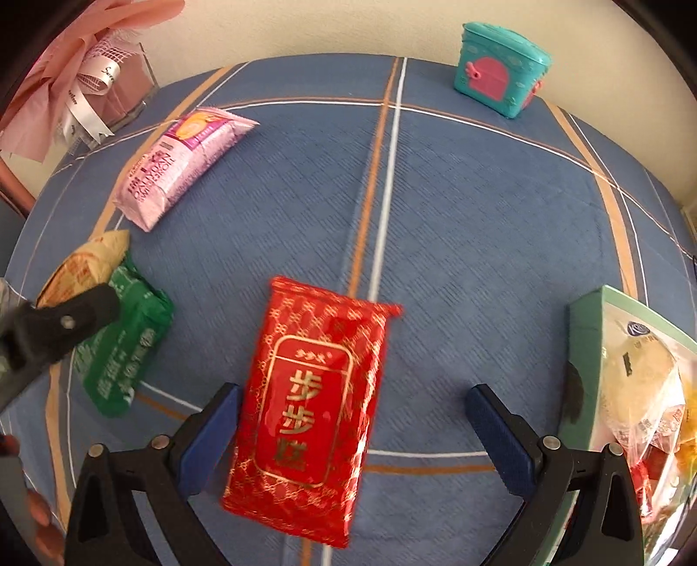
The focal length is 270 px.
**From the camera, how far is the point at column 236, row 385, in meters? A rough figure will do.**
0.10 meters

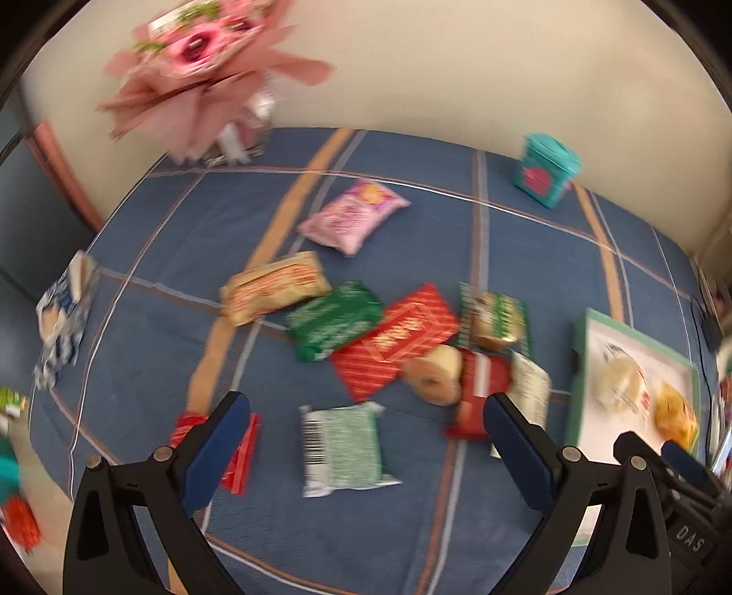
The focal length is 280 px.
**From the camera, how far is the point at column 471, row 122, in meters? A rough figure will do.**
0.38 meters

